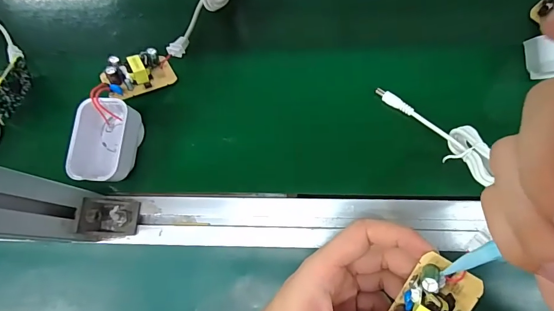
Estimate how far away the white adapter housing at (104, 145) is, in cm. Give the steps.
Edges: (104, 97), (104, 181)
Actual size ≈ 7.4 cm
Size in pixels = 181 - 97 = 84 px
Focal length ≈ 350 px
Distance from the camera = focal length · actual size / size in pixels = 350 · 7.4 / 84 = 30.8 cm
